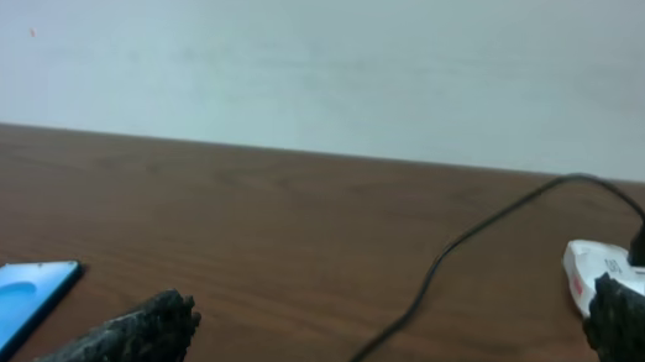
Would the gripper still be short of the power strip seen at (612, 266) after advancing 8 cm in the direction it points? Yes.
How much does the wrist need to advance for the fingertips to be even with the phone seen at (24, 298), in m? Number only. 0.199
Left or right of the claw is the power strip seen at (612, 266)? right
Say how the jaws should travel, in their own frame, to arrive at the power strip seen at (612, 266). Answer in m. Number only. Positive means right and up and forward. 0.184, -0.124, 0.189
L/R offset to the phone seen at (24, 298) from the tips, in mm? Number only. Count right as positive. -312
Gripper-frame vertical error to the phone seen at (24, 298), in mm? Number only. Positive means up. -169
